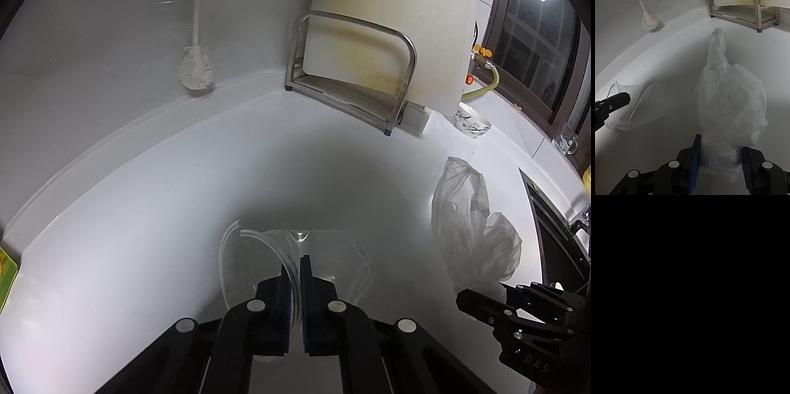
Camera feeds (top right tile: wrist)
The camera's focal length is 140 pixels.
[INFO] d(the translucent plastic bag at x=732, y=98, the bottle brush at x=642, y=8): 387 mm
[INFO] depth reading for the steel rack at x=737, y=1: 263 mm
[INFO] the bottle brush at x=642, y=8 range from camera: 312 mm
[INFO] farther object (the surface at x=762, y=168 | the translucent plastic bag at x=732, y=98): the translucent plastic bag at x=732, y=98
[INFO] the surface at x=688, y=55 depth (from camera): 287 mm
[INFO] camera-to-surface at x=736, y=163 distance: 81 mm
